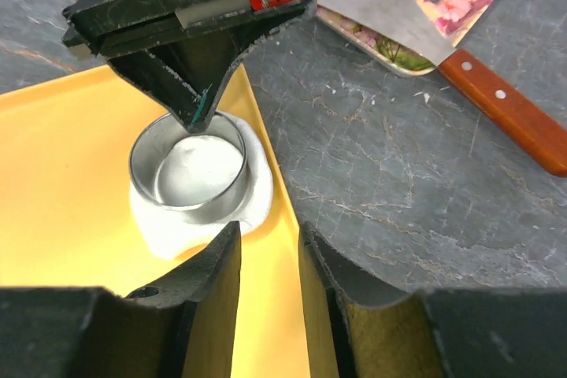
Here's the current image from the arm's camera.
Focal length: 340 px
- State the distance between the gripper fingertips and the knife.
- Roughly 21.7cm.
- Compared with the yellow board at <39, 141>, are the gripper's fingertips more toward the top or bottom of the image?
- Bottom.
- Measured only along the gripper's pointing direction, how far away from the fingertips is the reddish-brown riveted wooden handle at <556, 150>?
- Roughly 7.8cm.
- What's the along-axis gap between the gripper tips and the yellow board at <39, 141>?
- Roughly 10.6cm.
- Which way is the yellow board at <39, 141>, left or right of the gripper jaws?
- Left.
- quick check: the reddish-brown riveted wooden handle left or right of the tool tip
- Right.
